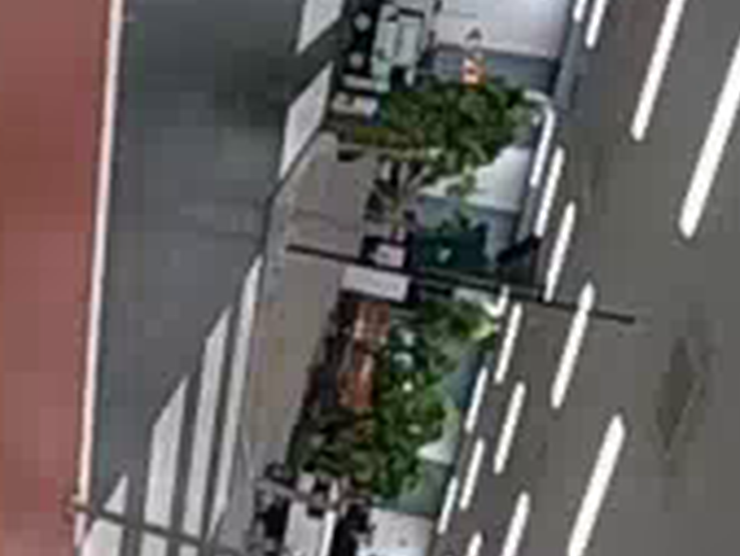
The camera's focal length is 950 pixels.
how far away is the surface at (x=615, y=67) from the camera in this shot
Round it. 10.8 m
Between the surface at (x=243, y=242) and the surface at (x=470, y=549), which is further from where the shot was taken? the surface at (x=470, y=549)
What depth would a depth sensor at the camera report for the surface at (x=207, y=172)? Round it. 4.8 m
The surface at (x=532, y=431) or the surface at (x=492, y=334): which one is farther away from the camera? the surface at (x=492, y=334)
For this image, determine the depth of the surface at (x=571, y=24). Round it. 15.3 m
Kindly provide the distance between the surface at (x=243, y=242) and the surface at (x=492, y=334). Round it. 9.9 m
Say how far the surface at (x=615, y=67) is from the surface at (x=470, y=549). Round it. 6.6 m
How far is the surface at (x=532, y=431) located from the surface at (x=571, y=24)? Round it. 7.2 m
